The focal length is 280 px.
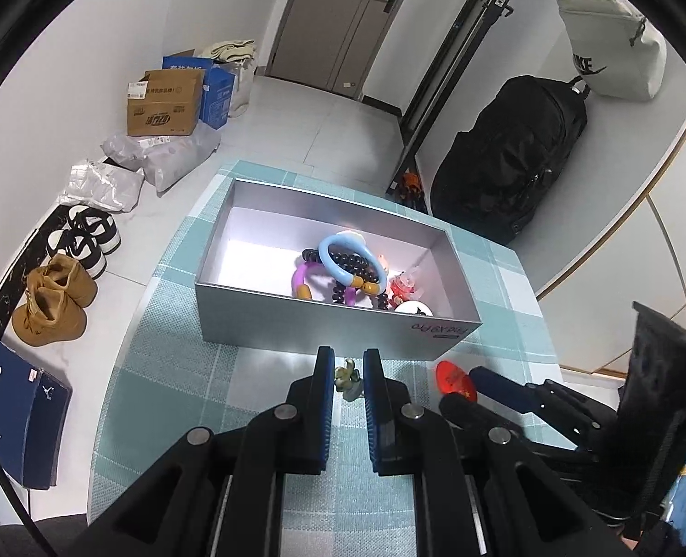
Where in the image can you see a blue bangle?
(351, 262)

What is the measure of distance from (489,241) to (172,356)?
416 millimetres

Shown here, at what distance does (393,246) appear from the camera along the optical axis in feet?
0.797

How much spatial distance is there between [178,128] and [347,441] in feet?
3.433

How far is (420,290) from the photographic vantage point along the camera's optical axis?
0.249 metres

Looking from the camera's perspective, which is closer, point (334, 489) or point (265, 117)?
point (334, 489)

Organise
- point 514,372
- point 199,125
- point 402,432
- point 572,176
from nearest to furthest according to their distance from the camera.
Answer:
point 402,432 < point 514,372 < point 572,176 < point 199,125

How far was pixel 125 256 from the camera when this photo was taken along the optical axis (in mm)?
600

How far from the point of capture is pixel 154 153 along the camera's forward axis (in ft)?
2.308

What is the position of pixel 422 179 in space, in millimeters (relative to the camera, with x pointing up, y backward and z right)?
(470, -1241, 374)

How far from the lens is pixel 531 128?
37.4 centimetres

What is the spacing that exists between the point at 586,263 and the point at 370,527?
21.62 inches

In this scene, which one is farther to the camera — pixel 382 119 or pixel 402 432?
pixel 382 119

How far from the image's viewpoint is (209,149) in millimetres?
918

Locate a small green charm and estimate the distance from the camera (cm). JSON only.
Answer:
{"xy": [347, 380], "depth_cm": 12.0}

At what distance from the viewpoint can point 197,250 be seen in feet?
0.673

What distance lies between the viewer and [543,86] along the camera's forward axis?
347 mm

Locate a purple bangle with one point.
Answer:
(299, 278)

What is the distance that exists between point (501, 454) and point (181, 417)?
0.525 ft

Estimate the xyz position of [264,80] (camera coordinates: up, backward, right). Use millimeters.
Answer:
(1587, -1794, -628)
